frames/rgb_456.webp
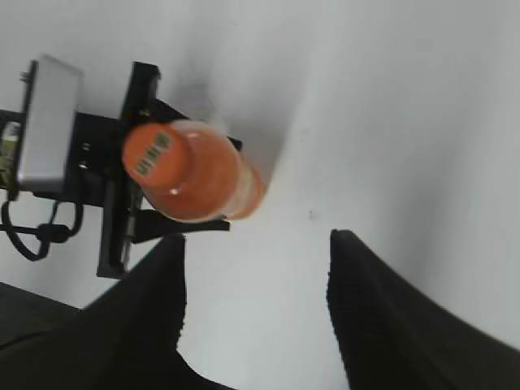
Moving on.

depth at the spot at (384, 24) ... 411 millimeters
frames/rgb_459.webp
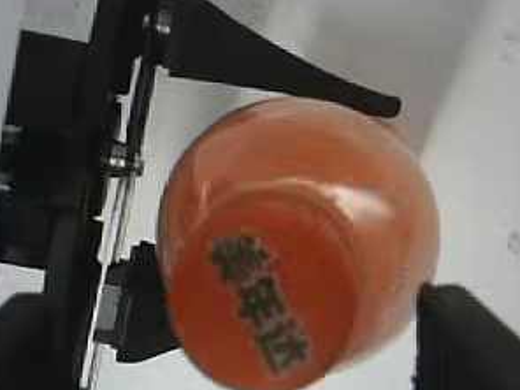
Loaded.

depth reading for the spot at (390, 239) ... 148 millimeters
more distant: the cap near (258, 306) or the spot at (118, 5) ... the spot at (118, 5)
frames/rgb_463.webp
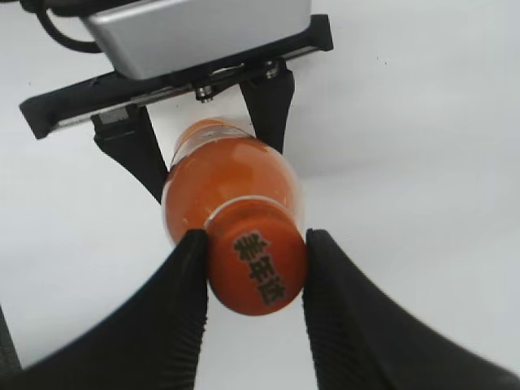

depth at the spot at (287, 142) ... 355 millimeters
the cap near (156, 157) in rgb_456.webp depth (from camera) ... 181 millimeters
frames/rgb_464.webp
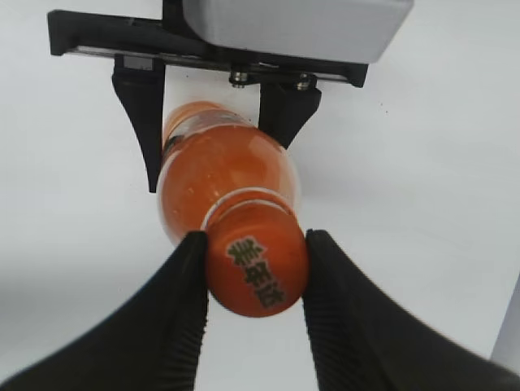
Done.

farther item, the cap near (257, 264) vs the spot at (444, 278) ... the spot at (444, 278)
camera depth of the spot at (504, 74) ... 404 millimeters
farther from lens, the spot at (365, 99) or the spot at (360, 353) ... the spot at (365, 99)
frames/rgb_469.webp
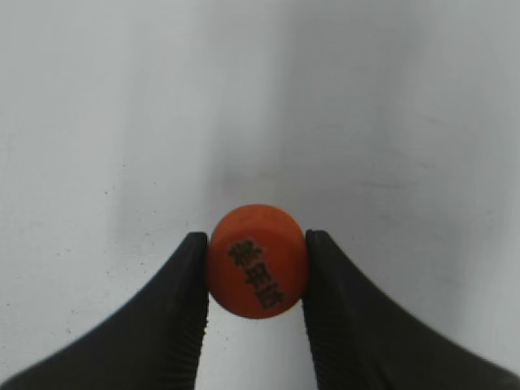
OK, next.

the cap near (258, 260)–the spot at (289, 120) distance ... 60 millimeters
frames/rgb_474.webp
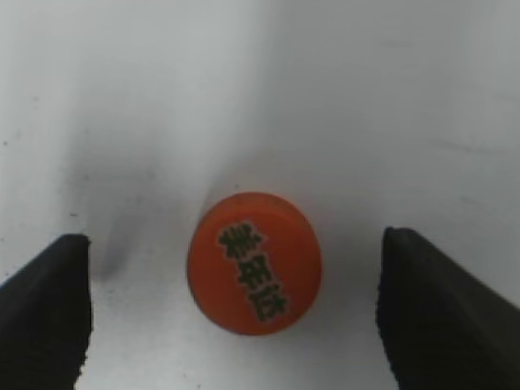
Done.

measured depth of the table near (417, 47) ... 117 millimeters
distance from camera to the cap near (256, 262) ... 111 millimeters
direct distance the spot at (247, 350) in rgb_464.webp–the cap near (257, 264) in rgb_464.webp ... 324 millimeters
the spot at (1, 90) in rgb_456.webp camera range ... 464 millimeters
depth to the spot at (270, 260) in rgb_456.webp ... 411 millimeters
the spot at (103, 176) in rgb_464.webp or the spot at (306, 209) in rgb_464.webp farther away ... the spot at (306, 209) in rgb_464.webp
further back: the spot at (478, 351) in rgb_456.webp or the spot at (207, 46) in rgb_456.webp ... the spot at (207, 46) in rgb_456.webp
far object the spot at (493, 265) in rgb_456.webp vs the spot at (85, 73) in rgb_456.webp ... the spot at (85, 73) in rgb_456.webp
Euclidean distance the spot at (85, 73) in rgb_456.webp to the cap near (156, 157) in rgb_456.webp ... 331 millimeters
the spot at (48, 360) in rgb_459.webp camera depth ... 114 millimeters
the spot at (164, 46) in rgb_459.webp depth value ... 240 millimeters
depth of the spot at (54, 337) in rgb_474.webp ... 99 millimeters
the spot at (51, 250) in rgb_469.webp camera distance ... 156 millimeters
